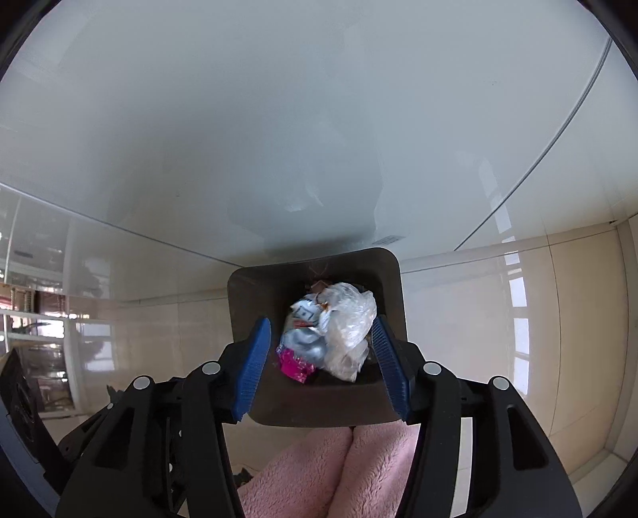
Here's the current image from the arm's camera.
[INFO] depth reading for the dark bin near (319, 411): 10.8 inches.
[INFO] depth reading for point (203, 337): 26.4 inches.
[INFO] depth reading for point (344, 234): 10.9 inches.
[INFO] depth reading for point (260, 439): 23.0 inches.
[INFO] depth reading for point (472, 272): 19.9 inches.
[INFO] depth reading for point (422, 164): 5.6 inches.
